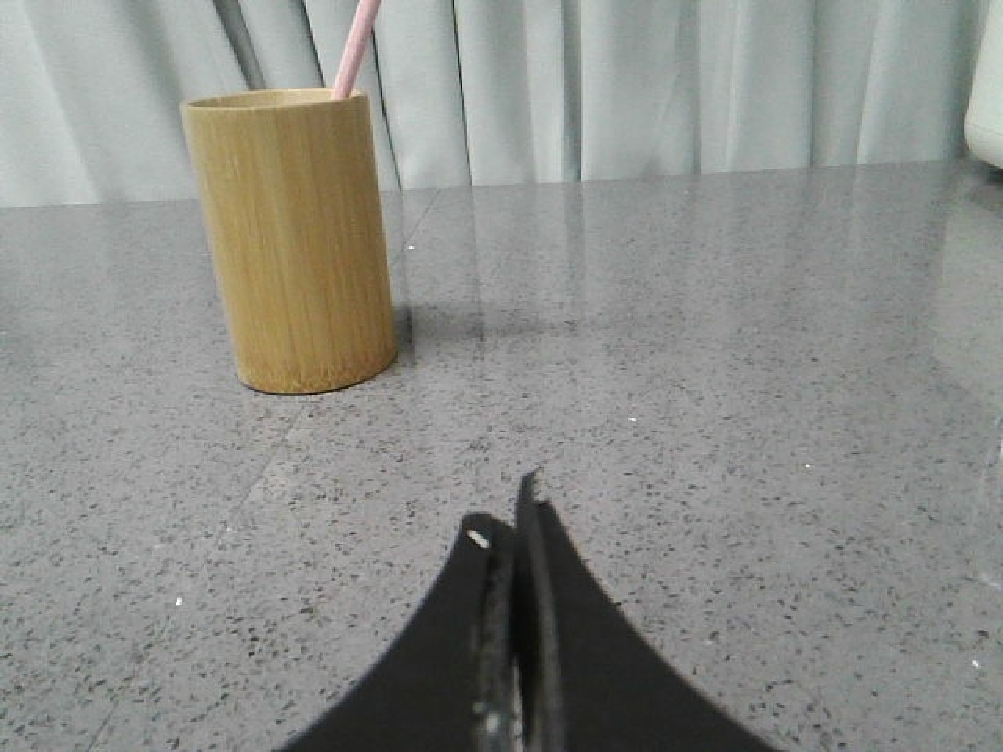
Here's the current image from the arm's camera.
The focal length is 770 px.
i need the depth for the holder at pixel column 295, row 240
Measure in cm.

It's about 33.4cm away.

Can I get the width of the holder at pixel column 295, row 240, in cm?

It measures about 7.6cm.

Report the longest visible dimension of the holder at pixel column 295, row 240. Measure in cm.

Estimated 15.1cm.

